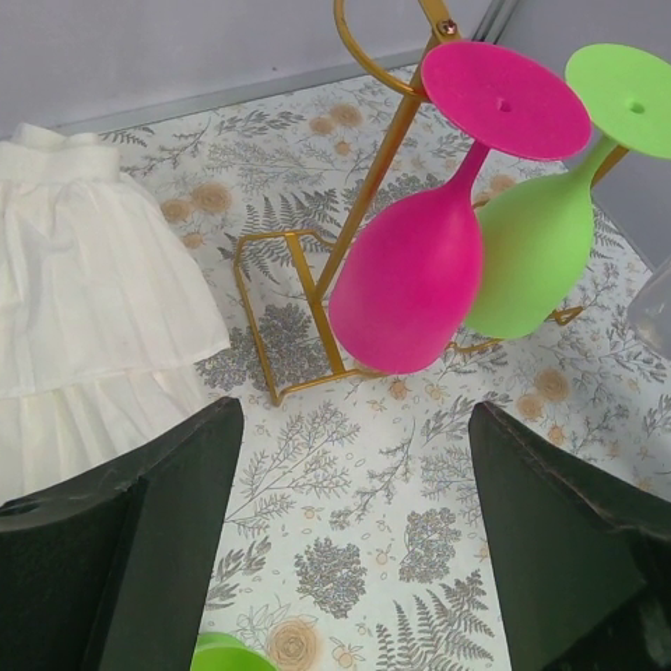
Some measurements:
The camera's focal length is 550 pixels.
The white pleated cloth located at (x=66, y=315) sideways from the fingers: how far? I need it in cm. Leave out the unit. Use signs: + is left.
22.7
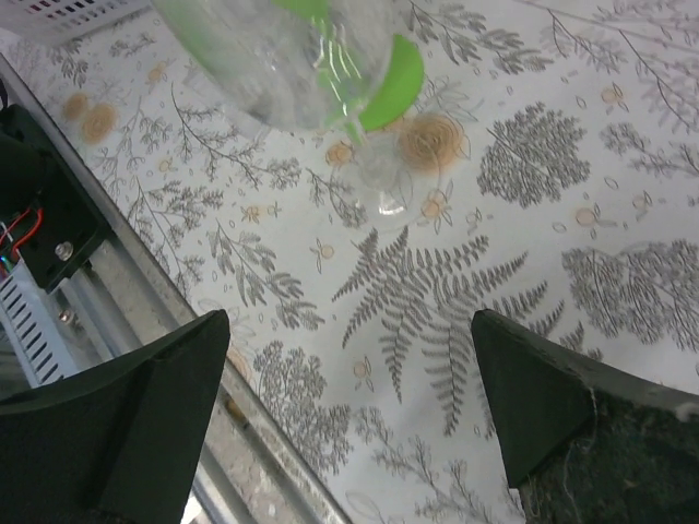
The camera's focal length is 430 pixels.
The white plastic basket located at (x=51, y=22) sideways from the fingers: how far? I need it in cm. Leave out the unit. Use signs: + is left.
26.8
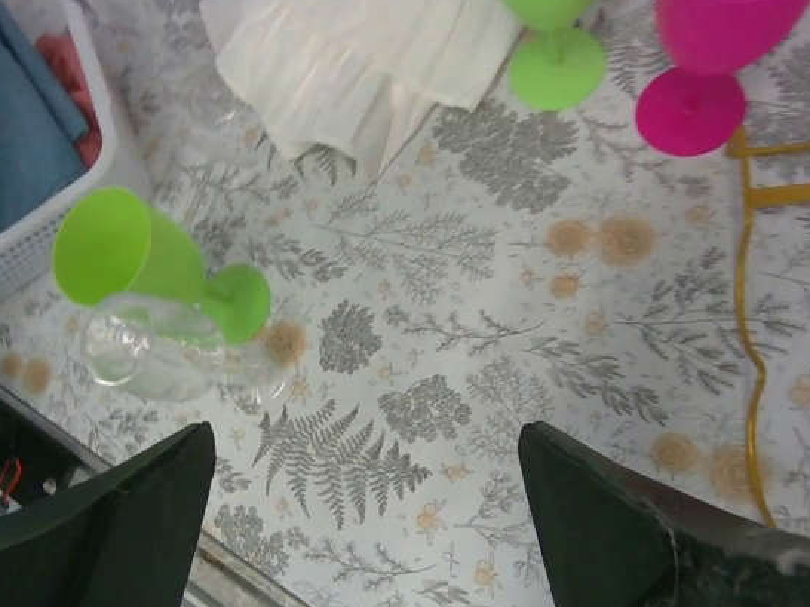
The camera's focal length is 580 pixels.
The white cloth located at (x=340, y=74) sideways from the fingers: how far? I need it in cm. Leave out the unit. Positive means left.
2.6
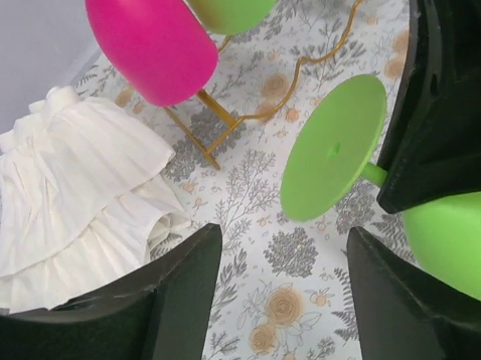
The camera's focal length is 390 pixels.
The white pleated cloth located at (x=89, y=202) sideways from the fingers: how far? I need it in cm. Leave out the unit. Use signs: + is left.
25.0
